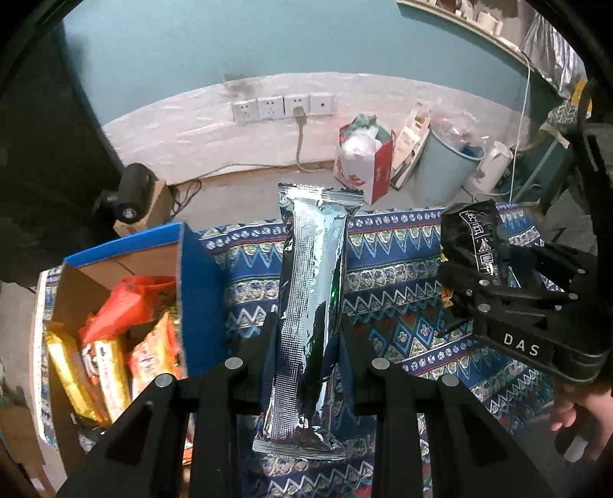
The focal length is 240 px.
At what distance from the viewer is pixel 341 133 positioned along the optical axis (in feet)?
2.111

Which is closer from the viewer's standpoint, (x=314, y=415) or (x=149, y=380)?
(x=314, y=415)

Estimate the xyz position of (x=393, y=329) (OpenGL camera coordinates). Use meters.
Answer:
(0.111, -0.089, -0.270)

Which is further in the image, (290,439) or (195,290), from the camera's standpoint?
(195,290)

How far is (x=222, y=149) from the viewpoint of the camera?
2.487ft

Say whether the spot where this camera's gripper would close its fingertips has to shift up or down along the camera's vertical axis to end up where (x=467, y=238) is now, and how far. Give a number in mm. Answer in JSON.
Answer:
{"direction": "up", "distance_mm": 48}

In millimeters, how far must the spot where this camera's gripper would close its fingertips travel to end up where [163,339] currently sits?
122

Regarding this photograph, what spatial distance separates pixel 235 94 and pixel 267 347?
2.494ft

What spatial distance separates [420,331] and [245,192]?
77.5 centimetres

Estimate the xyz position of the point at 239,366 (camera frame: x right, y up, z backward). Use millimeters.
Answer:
(-24, -39, -77)

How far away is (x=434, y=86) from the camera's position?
1.901 feet

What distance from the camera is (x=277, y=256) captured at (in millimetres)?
295

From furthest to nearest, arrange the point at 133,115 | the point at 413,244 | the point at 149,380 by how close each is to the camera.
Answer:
the point at 133,115 → the point at 413,244 → the point at 149,380

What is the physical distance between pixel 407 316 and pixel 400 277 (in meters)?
0.054

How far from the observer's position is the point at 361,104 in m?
0.665

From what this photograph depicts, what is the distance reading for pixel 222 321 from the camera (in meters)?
0.245

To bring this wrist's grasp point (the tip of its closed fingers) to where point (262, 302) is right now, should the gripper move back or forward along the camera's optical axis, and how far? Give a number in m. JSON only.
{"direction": "forward", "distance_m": 0.133}

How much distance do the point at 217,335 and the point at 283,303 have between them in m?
0.147

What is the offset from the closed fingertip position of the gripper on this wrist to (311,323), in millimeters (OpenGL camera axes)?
(3, 4, 23)

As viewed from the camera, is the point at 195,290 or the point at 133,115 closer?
the point at 195,290

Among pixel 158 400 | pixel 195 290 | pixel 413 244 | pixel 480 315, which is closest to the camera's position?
pixel 158 400

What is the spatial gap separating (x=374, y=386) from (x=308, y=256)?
67 millimetres

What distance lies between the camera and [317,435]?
91 mm

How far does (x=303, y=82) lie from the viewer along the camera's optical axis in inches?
22.83

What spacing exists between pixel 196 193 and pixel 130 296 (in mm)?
811

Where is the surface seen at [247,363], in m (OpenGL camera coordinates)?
(-0.022, -0.040, -0.081)

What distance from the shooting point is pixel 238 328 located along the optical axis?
248 millimetres
